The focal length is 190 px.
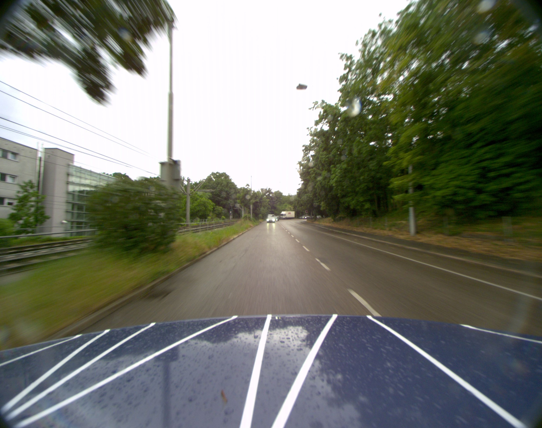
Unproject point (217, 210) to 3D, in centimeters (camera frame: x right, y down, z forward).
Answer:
(-1822, -105, 6606)

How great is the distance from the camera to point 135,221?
17.8ft

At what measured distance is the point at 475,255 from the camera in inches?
308

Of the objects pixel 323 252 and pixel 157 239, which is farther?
pixel 323 252

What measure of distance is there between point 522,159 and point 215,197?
73.4 m

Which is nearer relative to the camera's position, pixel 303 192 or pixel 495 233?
pixel 495 233

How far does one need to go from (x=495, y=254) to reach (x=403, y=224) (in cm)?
751

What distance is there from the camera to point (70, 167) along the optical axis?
93.0 feet

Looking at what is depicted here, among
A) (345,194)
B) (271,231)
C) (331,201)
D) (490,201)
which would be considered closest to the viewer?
(490,201)

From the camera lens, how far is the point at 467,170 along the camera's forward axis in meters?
8.54

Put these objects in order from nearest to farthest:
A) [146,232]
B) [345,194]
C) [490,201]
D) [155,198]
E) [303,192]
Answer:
[146,232] < [155,198] < [490,201] < [345,194] < [303,192]

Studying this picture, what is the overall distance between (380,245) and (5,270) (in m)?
15.9

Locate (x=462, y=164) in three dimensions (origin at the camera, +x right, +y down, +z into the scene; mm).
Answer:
(8563, -2193, 8783)

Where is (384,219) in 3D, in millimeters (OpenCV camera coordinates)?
(10530, 478, 18097)

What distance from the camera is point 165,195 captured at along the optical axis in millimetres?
6016

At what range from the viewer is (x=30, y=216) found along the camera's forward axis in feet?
71.7

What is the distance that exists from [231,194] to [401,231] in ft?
206

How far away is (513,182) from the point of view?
291 inches

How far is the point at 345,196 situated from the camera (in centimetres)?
2431

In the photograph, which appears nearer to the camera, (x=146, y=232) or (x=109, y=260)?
(x=109, y=260)

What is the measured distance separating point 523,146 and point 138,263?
13376 millimetres

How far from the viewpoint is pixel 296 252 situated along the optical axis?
347 inches

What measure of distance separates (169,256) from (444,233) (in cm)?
1308
